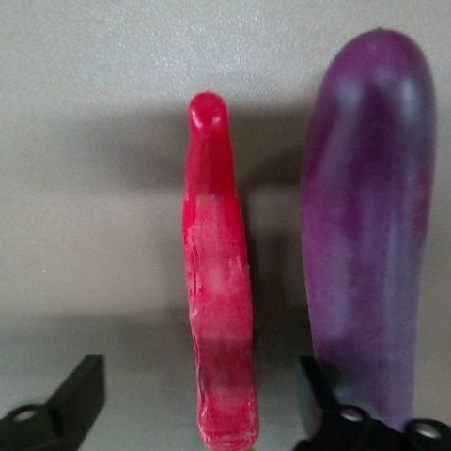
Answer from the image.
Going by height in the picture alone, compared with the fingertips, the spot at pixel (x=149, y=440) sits lower.
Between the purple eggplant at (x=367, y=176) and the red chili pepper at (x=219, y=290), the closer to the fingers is the red chili pepper.
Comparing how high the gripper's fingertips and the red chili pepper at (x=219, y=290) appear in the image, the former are lower.
